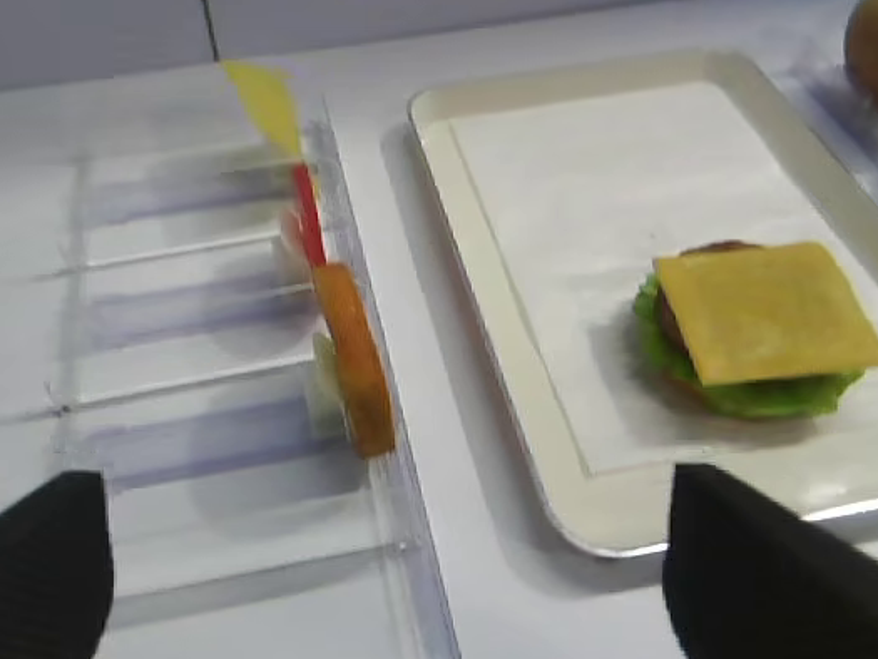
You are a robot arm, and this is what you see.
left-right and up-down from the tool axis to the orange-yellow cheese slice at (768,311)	right 19 cm; down 7 cm
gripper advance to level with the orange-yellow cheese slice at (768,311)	28 cm
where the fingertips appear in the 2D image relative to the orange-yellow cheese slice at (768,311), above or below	below
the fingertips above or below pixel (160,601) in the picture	above
